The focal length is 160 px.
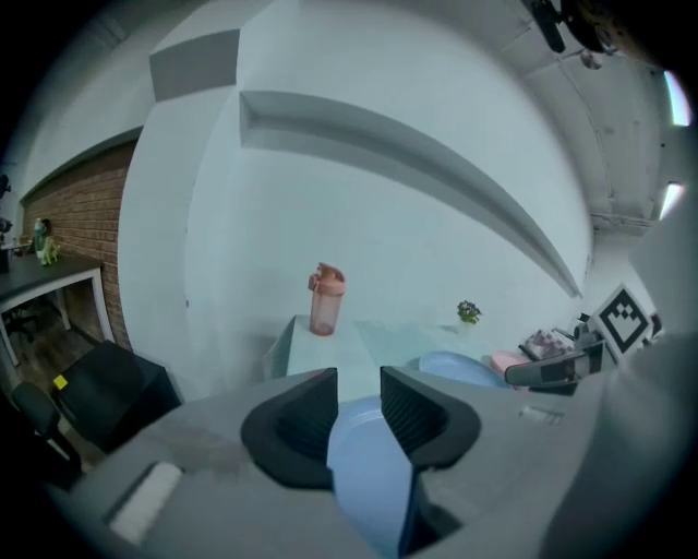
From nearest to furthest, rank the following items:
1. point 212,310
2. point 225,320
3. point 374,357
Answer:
point 374,357 → point 212,310 → point 225,320

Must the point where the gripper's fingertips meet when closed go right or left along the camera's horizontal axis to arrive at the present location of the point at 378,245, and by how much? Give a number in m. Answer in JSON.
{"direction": "right", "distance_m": 0.095}

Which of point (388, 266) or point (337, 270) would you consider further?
point (388, 266)

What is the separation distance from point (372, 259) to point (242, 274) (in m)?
0.52

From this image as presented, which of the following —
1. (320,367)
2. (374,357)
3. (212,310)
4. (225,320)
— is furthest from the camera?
(225,320)

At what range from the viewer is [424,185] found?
64.3 cm

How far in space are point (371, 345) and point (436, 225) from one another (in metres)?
0.61

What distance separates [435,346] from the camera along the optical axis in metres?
0.48

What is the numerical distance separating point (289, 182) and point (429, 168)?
61.3 centimetres

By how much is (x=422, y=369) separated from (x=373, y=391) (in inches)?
5.30

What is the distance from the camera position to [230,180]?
0.47 meters

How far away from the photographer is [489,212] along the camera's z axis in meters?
0.75

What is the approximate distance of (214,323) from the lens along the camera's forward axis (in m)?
0.54

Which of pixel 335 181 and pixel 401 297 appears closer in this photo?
pixel 335 181

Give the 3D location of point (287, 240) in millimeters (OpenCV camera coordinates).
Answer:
(-247, -156, 576)

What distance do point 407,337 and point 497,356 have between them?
12.72 inches

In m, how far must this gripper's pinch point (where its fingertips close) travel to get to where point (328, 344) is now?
0.30

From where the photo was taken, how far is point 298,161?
520 millimetres

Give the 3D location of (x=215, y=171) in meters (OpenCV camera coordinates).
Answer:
(-0.442, -0.354, 0.372)

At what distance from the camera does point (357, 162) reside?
56.6 cm

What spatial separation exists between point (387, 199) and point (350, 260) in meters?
0.30

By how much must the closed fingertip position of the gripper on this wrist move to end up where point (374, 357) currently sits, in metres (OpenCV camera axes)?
(0.042, 0.128, 0.265)

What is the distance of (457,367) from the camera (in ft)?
1.20

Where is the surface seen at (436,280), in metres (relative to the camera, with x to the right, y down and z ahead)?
(0.406, -0.013, 0.755)

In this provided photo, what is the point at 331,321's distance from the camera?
1.388 feet

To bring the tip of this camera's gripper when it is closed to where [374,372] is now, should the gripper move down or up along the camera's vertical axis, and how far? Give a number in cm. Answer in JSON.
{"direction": "down", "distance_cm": 13.7}
